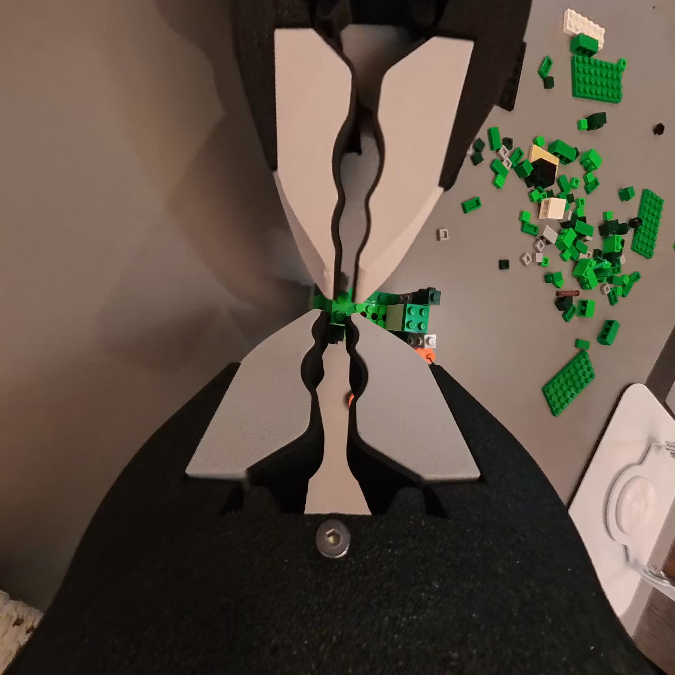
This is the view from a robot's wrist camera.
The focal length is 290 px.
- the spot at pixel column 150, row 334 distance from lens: 0.158 metres
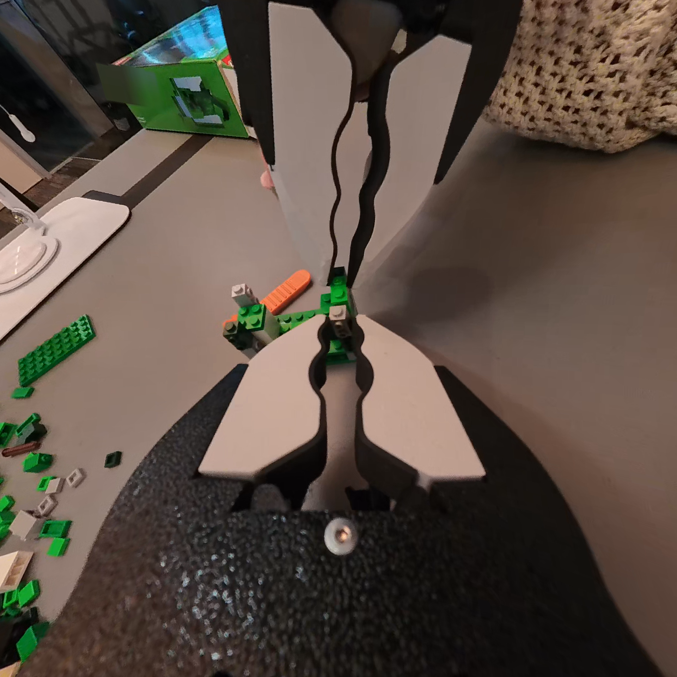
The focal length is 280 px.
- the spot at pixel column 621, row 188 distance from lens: 0.189 metres
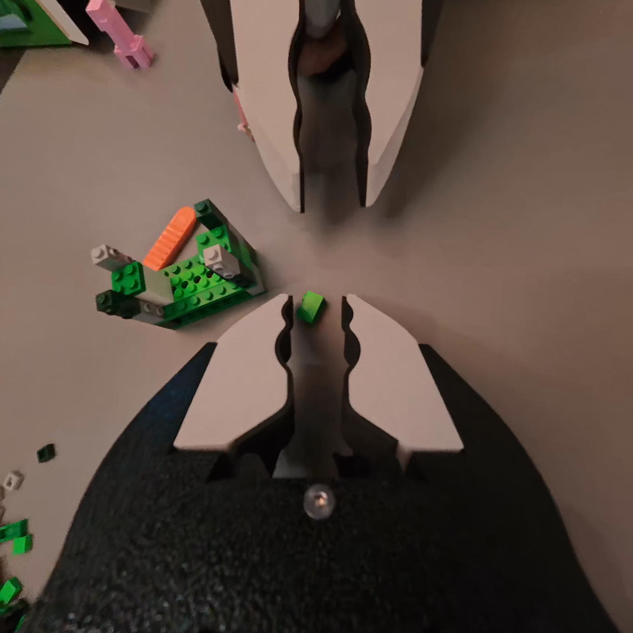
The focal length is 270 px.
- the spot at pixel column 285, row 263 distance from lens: 0.161 metres
